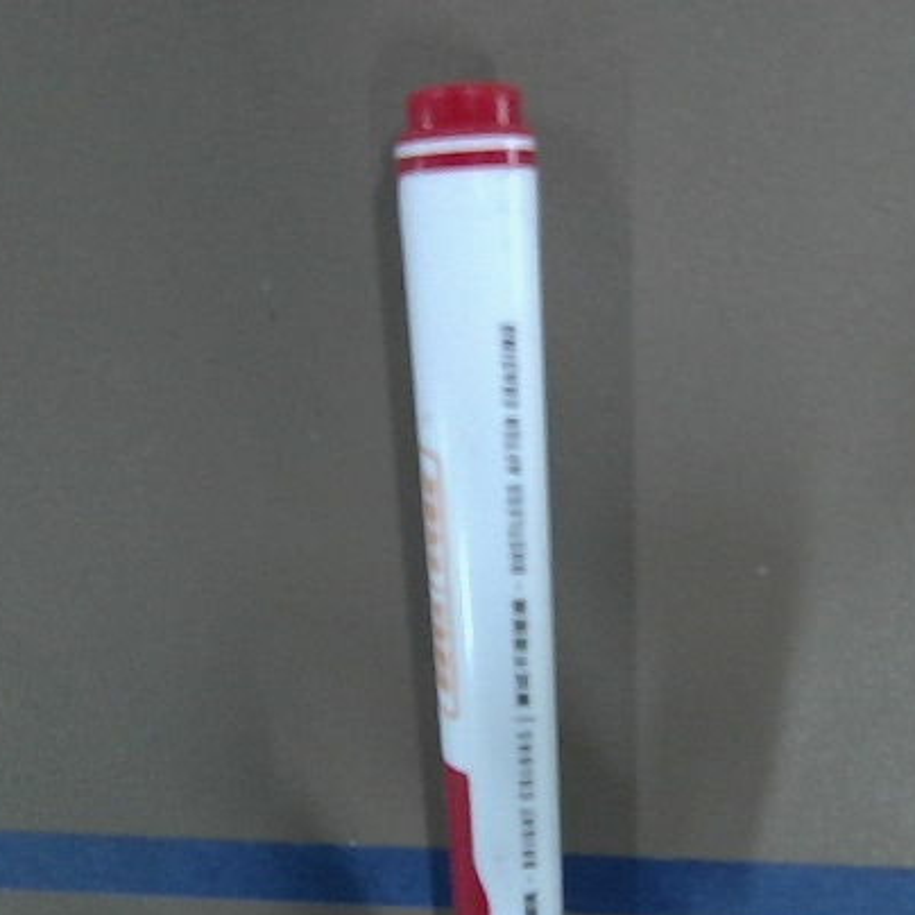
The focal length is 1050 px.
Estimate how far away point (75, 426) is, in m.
0.138
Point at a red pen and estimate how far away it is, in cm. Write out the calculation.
Position in the image: (488, 614)
Edges: (430, 590), (552, 581)
Size in pixels = √((552 - 430)² + (590 - 581)²) = 122 px
Real size ≈ 1.5 cm
Distance from the camera = focal length · real size / size in pixels = 1050 · 1.5 / 122 = 12.9 cm
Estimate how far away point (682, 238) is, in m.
0.125
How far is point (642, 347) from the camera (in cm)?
13.0
